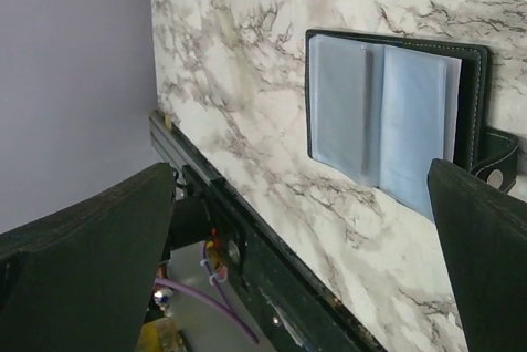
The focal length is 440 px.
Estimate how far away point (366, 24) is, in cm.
28.4
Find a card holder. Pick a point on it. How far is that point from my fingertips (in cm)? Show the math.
Where the fingertips would meet: at (300, 169), depth ≈ 14.9 cm
Card holder: at (348, 131), depth ≈ 30.0 cm
Ahead = object depth − fingertip depth = 30.0 − 14.9 = 15.1 cm
Right of the fingertips ≈ 2.7 cm
Down from the fingertips ≈ -0.7 cm
Straight-line distance = √(ahead² + right² + down²) = √(15.1² + 2.7² + (-0.7)²) = 15.4 cm
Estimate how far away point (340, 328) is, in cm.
37.8
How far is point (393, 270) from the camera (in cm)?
30.3
